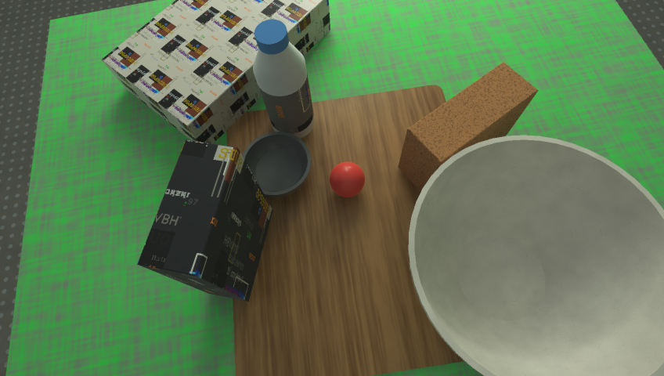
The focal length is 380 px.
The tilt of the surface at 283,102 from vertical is 0 degrees.
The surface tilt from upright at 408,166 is 0 degrees.
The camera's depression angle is 67 degrees.
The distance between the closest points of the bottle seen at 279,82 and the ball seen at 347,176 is 3 inches.
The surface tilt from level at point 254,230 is 90 degrees.
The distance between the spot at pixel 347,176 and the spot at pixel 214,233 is 7 inches.
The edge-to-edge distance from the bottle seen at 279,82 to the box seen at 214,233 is 4 inches.
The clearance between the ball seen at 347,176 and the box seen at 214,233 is 3 inches.
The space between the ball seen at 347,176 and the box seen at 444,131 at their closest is 2 inches.
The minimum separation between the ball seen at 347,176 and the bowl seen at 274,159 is 1 inch.
